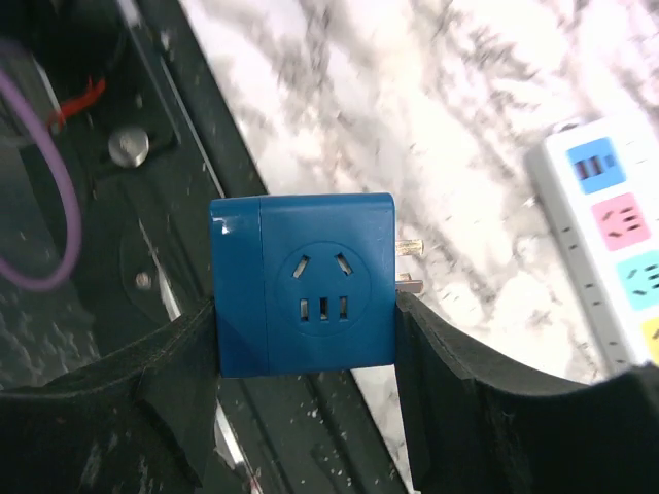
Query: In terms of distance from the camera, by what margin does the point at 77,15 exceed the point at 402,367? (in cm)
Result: My estimate is 13.3 centimeters.
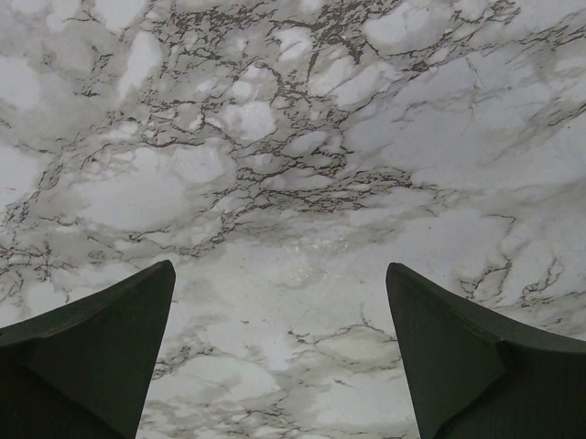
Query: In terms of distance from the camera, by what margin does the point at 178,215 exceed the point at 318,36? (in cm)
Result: My estimate is 5.3 centimeters.
